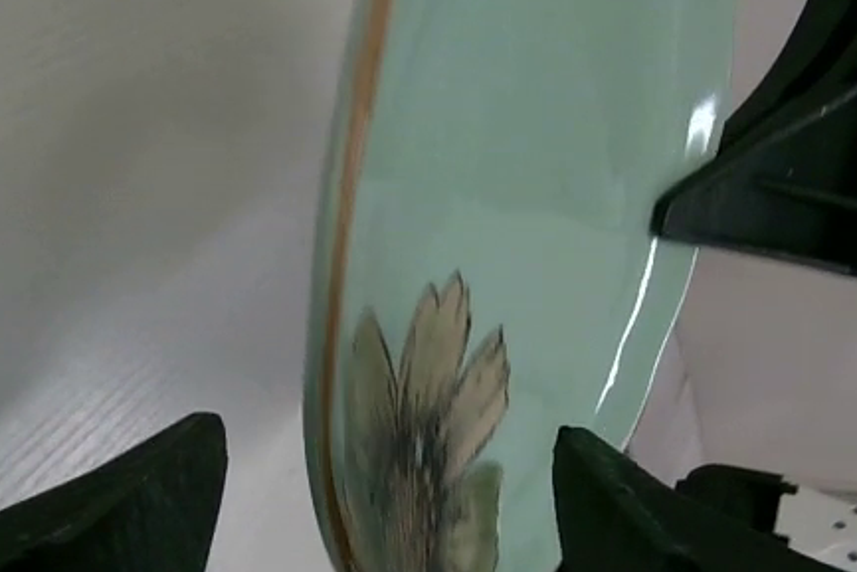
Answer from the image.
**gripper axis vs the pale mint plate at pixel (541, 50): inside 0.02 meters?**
No.

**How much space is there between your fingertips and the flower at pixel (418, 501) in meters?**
The gap is 0.015 meters.

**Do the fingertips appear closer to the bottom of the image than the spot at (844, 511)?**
No.

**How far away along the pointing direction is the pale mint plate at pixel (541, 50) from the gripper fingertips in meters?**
The pale mint plate at pixel (541, 50) is 0.074 meters ahead.

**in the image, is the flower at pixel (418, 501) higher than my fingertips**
No.

